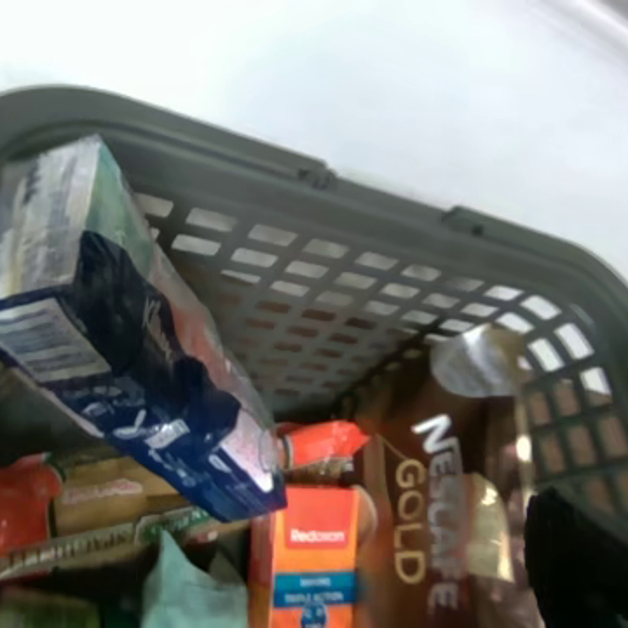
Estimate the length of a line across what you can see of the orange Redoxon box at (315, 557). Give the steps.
Physical size ≈ 7.4 cm
Edges: (252, 557), (354, 557)
Size in the image = 354 − 252 = 102 px
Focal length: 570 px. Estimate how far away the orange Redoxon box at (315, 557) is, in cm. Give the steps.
Depth = focal length × physical size ÷ size in the image = 570 × 7.4 ÷ 102 = 41.4 cm
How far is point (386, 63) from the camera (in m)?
0.378
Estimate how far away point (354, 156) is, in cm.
45.0
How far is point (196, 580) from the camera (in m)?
0.339
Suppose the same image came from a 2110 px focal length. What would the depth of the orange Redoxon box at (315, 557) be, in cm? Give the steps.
Depth = focal length × physical size ÷ size in the image = 2110 × 7.4 ÷ 102 = 153.1 cm
